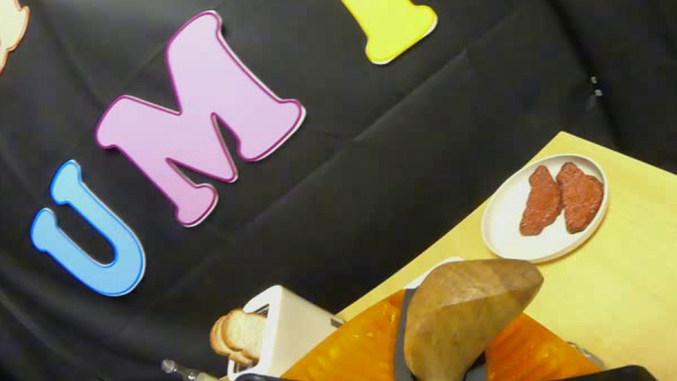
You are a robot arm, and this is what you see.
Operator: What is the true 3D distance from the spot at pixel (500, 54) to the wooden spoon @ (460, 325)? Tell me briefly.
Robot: Straight-line distance, the spot at pixel (500, 54) to the wooden spoon @ (460, 325): 0.747 meters.
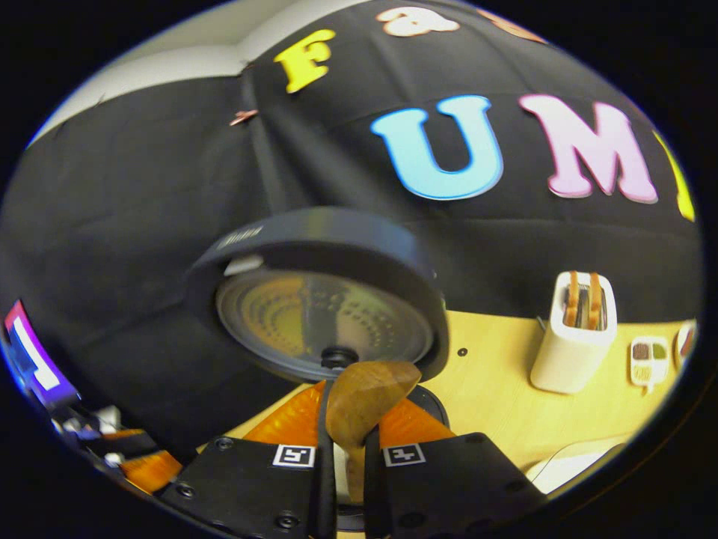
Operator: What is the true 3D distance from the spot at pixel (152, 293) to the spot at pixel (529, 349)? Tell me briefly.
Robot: Straight-line distance, the spot at pixel (152, 293) to the spot at pixel (529, 349): 1.224 meters.
